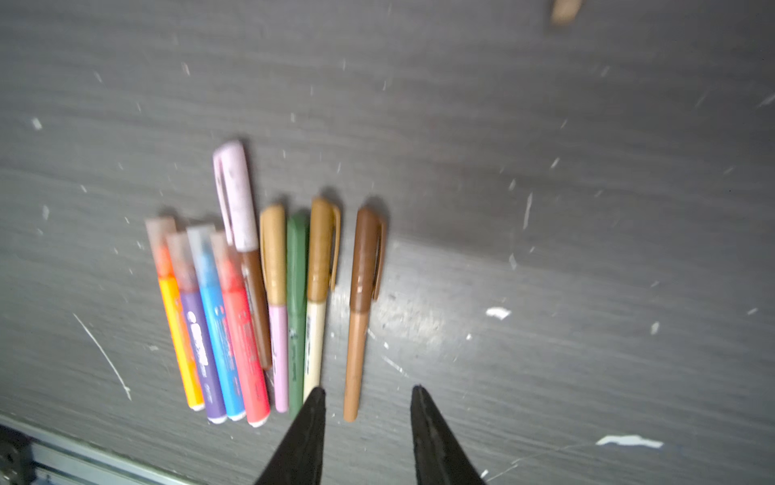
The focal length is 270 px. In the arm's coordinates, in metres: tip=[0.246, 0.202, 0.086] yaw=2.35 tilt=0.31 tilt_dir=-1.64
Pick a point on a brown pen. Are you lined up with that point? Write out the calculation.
Brown pen: pixel (369, 226)
Spot straight below the gripper: (395, 299)
Gap right in the picture ≈ -0.014 m
Gap up in the picture ≈ 0.046 m
Picture right, in the arm's axes = (cos(yaw), sin(yaw)) = (cos(2.35), sin(2.35)) = (-0.703, 0.711)
Picture up, in the arm's axes = (-sin(yaw), cos(yaw)) = (-0.711, -0.703)
Move = gap right × picture right + gap up × picture up = -0.014 × (-0.703, 0.711) + 0.046 × (-0.711, -0.703) = (-0.023, -0.042) m
New position = tip + move = (0.246, 0.202) + (-0.023, -0.042) = (0.223, 0.160) m
Length of the move = √((-0.023)² + (-0.042)²) = 0.048 m
Lined up (within 0.02 m)? 0.048 ≥ 0.02, so no
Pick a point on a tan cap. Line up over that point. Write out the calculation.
Tan cap: pixel (324, 216)
Spot straight below the gripper: (395, 299)
Gap right in the picture ≈ -0.039 m
Gap up in the picture ≈ 0.050 m
Picture right, in the arm's axes = (cos(yaw), sin(yaw)) = (cos(2.35), sin(2.35)) = (-0.703, 0.711)
Picture up, in the arm's axes = (-sin(yaw), cos(yaw)) = (-0.711, -0.703)
Move = gap right × picture right + gap up × picture up = -0.039 × (-0.703, 0.711) + 0.050 × (-0.711, -0.703) = (-0.008, -0.063) m
New position = tip + move = (0.246, 0.202) + (-0.008, -0.063) = (0.238, 0.139) m
Length of the move = √((-0.008)² + (-0.063)²) = 0.064 m
Lined up before the move (within 0.02 m)? 0.064 ≥ 0.02, so no
